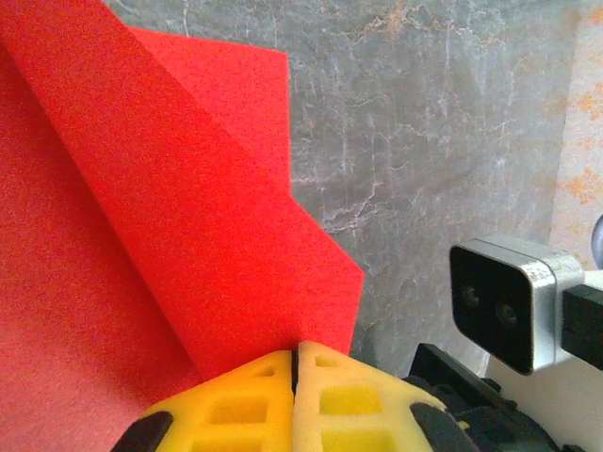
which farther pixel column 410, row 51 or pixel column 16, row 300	pixel column 410, row 51
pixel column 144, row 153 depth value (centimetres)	6.4
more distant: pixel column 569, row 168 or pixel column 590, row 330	pixel column 569, row 168
